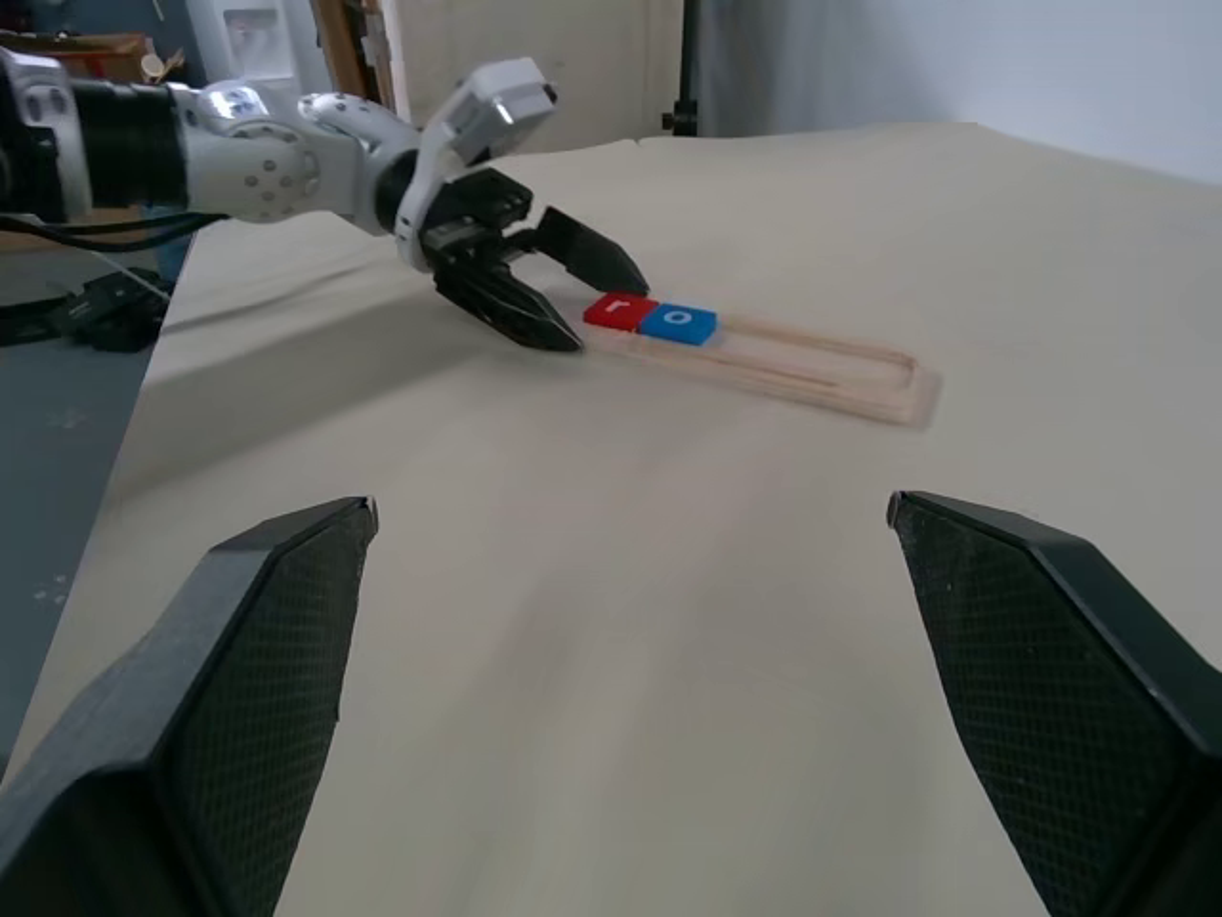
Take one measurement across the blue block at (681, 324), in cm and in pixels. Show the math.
Physical span ≈ 3.6 cm
Edges: (645, 318), (715, 330)
Span in the image = √((715 − 645)² + (330 − 318)²) = 71 px
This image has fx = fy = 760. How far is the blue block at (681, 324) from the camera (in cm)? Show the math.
Depth = focal length × physical span / span in the image = 760 × 3.6 / 71 = 38.5 cm
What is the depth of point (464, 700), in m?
0.20
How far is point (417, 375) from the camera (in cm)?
36.4
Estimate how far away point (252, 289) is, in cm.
46.8
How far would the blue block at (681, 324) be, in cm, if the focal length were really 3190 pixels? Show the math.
Depth = focal length × physical span / span in the image = 3190 × 3.6 / 71 = 161.7 cm
